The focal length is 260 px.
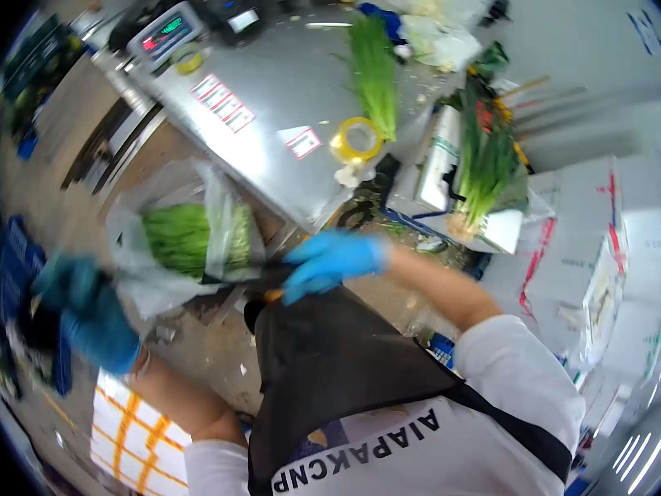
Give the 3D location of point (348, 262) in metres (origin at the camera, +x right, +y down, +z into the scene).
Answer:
(0.023, 0.018, 0.326)

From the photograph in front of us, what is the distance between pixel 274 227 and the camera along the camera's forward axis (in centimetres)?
81.9

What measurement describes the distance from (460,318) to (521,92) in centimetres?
193.0

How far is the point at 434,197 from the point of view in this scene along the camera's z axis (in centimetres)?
83.5

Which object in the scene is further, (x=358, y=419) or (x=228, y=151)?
(x=228, y=151)

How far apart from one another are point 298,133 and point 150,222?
1.748 feet

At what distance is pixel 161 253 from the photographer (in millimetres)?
611

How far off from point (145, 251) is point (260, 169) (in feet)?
1.166

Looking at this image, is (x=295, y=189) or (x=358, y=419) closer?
(x=358, y=419)

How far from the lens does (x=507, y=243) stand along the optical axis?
962 mm

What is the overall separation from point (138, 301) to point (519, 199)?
5.095 ft

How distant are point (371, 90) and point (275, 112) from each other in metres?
0.266

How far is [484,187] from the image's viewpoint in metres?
0.834

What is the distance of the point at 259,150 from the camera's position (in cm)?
56.2

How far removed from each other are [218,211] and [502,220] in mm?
1083

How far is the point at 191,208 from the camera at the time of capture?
26.40 inches

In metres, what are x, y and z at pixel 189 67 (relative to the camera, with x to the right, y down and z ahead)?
(-0.403, -0.493, 0.489)

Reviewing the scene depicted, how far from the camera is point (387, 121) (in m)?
0.602

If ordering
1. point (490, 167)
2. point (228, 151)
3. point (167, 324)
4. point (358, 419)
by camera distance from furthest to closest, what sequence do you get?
1. point (167, 324)
2. point (490, 167)
3. point (228, 151)
4. point (358, 419)

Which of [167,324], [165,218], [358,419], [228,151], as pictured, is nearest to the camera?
[358,419]

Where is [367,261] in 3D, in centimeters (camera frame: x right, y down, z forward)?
(4.7, 1.8, 32.9)

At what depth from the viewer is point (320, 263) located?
32.7 cm

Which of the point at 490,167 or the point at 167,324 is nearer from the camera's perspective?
the point at 490,167
